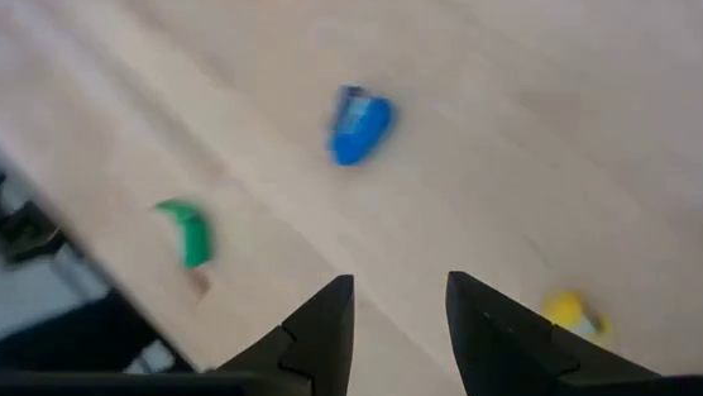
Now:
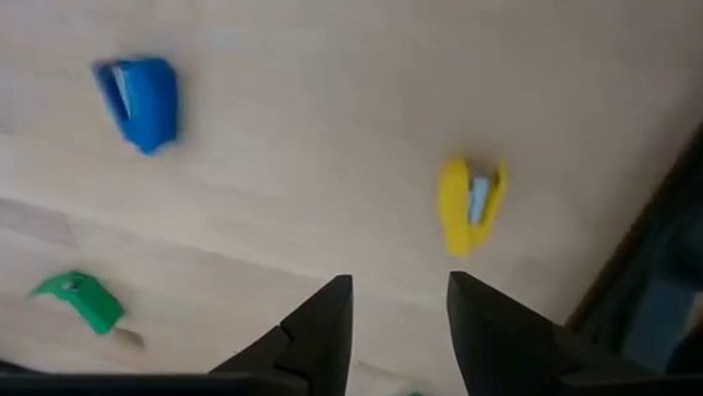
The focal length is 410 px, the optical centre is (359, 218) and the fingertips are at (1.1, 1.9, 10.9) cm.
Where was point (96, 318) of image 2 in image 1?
[189, 253]
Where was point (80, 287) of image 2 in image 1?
[194, 223]
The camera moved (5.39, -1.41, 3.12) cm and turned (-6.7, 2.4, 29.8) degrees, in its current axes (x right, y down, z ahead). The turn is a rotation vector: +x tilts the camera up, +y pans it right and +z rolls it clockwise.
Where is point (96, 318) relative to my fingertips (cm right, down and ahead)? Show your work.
In image 1: (189, 253)
Lens distortion: small
Corrected for the turn = (189, 253) rotated by (6.7, -2.4, -29.8) degrees = (200, 292)
Parallax in x = 200 - 96 = 104 px
Pixels from centre = 200 - 359 = -159 px
Depth = (focal length * move right - pixels from centre * move ahead) / parallax = (410 * 5.39 - (-159) * 3.12) / 104 = (2209.9 - (-496.08)) / 104 = 2705.98 / 104 = 26.0 cm
Right of the camera ~ -16.8 cm
Down from the camera ~ 6.4 cm
Offset = (right, down, depth) - fingertips = (-16.8, 6.4, 26.0) - (1.1, 1.9, 10.9) = (-17.9, 4.5, 15.1) cm
Between the fingers? no
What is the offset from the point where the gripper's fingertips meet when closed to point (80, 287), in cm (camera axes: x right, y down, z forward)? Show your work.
In image 1: (194, 223)
Lens distortion: small
Corrected for the turn = (194, 223) rotated by (6.7, -2.4, -29.8) degrees = (188, 264)
Parallax in x = 188 - 80 = 108 px
Pixels from centre = 188 - 359 = -171 px
Depth = (focal length * move right - pixels from centre * move ahead) / parallax = (410 * 5.39 - (-171) * 3.12) / 108 = (2209.9 - (-533.52)) / 108 = 2743.42 / 108 = 25.4 cm
Right of the camera ~ -17.5 cm
Down from the camera ~ 4.3 cm
Offset = (right, down, depth) - fingertips = (-17.5, 4.3, 25.4) - (1.1, 1.9, 10.9) = (-18.6, 2.4, 14.5) cm
Between the fingers? no
